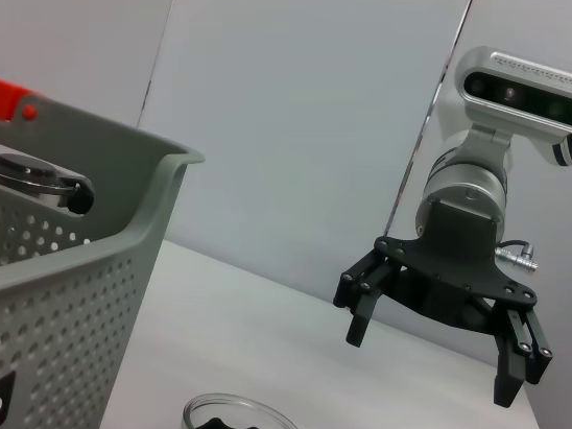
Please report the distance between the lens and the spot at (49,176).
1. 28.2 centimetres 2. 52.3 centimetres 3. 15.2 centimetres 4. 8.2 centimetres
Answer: 2. 52.3 centimetres
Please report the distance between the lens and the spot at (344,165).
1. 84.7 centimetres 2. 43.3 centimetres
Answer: 1. 84.7 centimetres
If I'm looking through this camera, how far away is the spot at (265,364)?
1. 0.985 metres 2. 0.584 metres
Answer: 2. 0.584 metres
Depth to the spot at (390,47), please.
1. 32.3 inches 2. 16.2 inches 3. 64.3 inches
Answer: 1. 32.3 inches
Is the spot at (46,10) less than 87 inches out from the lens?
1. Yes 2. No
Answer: 1. Yes
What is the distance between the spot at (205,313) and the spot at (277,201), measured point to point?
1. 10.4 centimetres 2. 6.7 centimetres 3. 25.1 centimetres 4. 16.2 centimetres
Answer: 3. 25.1 centimetres
